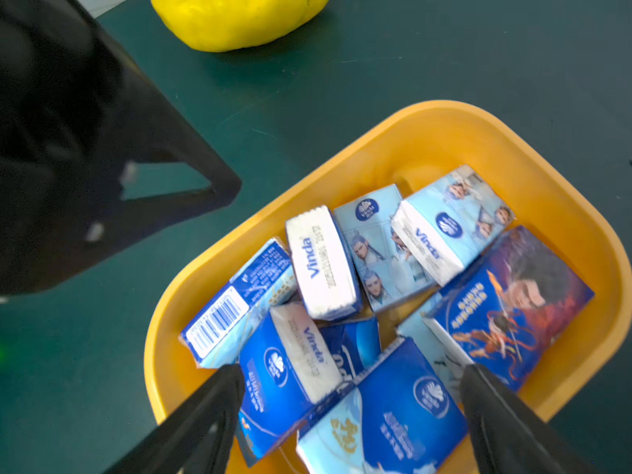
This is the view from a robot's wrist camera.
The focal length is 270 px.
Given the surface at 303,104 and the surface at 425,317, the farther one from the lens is the surface at 303,104.
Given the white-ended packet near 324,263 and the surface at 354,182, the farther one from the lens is the surface at 354,182.
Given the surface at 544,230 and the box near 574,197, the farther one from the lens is the surface at 544,230.
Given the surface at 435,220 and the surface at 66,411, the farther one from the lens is the surface at 66,411.
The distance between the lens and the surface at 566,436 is 15.8cm.
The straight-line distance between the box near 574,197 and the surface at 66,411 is 38.0cm.
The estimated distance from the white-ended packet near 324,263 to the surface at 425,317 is 6.9cm.
